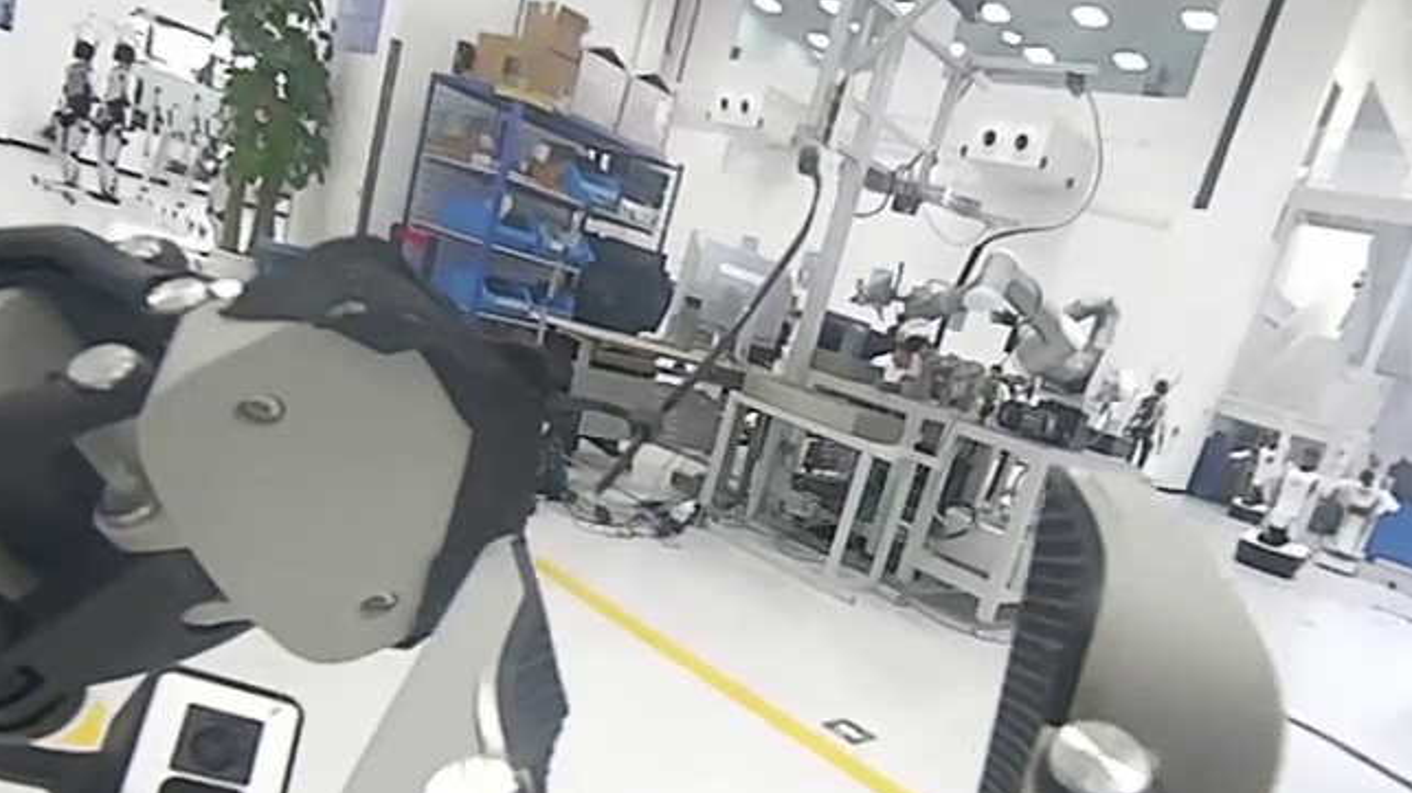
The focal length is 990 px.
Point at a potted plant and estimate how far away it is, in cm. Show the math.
Location: (269, 20)
Edge pixels: (223, 109), (331, 110)
Size in pixels = √((331 − 223)² + (110 − 109)²) = 108 px
True size ≈ 54.1 cm
Depth = focal length × true size / size in pixels = 990 × 54.1 / 108 = 495.9 cm
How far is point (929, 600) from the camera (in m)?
4.19
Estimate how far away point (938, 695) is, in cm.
321.1
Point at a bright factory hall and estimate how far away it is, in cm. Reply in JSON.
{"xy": [1226, 165], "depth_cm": 639.0}
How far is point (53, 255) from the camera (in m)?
0.14
